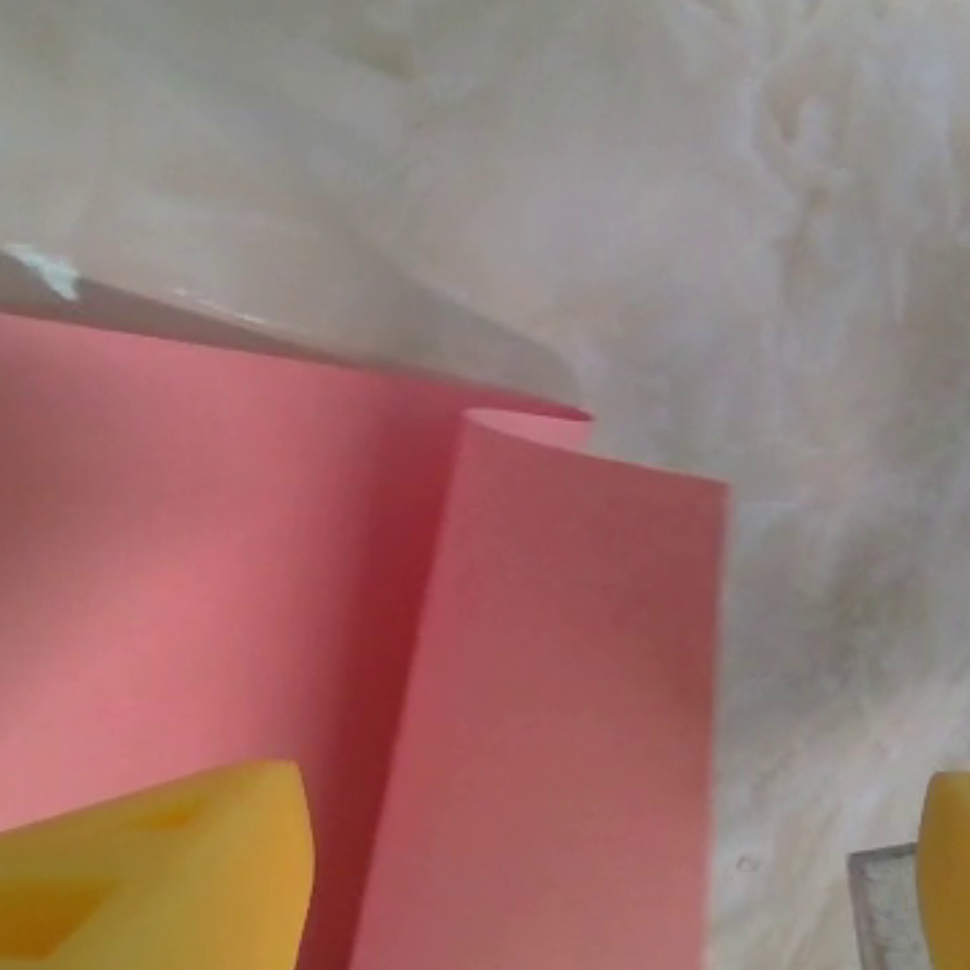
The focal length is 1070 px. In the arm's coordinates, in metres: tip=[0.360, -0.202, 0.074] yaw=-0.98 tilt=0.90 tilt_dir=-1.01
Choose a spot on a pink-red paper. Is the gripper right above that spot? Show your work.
Pink-red paper: pixel (164, 561)
Going straight down, the gripper lands at: (227, 569)
Error right in the picture: about -0.007 m
Error up in the picture: about 0.005 m
Picture right, in the arm's axes = (cos(yaw), sin(yaw)) = (cos(-0.98), sin(-0.98)) = (0.557, -0.830)
Picture up, in the arm's axes = (-sin(yaw), cos(yaw)) = (0.830, 0.557)
Move = error right * picture right + error up * picture up = -0.007 * (0.557, -0.830) + 0.005 * (0.830, 0.557) = (0.000, 0.009) m
Target = tip + move = (0.360, -0.202) + (0.000, 0.009) = (0.360, -0.193) m
Length of the move = sqrt(0.000^2 + 0.009^2) = 0.009 m
Lined up (within 0.02 m)? 0.009 < 0.02, so yes
